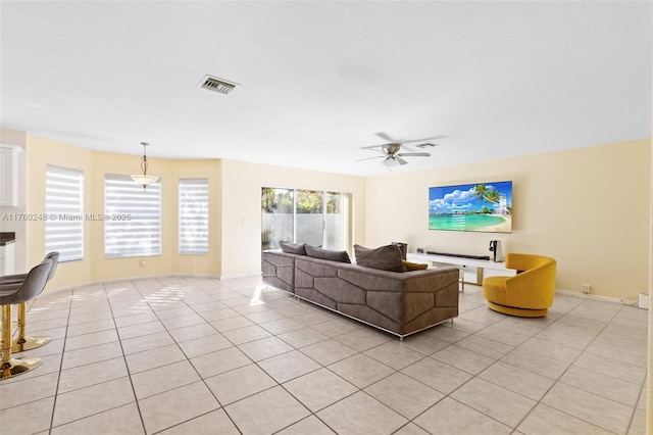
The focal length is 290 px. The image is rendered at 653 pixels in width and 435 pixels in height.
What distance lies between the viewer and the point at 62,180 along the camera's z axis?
203 inches

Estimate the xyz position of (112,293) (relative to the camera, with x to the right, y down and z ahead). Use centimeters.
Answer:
(-372, 132, 507)

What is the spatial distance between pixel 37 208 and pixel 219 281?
3.17 m

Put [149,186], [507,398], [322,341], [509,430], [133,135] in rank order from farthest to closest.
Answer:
[149,186]
[133,135]
[322,341]
[507,398]
[509,430]

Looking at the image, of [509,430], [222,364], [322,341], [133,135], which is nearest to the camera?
[509,430]

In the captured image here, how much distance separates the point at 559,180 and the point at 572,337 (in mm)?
3077

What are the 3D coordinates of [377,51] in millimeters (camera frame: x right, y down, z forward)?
(388, -1274, 2238)

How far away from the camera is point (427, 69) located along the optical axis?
2.51 metres

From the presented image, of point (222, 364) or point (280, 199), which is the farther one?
point (280, 199)

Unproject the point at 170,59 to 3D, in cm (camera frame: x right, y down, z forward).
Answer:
(-127, -129, 238)

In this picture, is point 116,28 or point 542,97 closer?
point 116,28

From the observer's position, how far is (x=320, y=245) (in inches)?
323

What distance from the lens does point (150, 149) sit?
5516 mm

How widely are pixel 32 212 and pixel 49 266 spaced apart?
2.78 metres

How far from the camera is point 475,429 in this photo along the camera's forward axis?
187 cm

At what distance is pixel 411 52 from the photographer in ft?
7.38

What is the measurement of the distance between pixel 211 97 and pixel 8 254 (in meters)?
3.92

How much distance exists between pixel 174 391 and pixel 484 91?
12.6 feet

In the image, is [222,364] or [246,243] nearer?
[222,364]

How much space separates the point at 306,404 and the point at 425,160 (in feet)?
17.9

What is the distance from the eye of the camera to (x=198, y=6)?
178 cm

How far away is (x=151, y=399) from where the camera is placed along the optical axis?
2.16m

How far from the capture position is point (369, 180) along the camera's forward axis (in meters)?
8.91
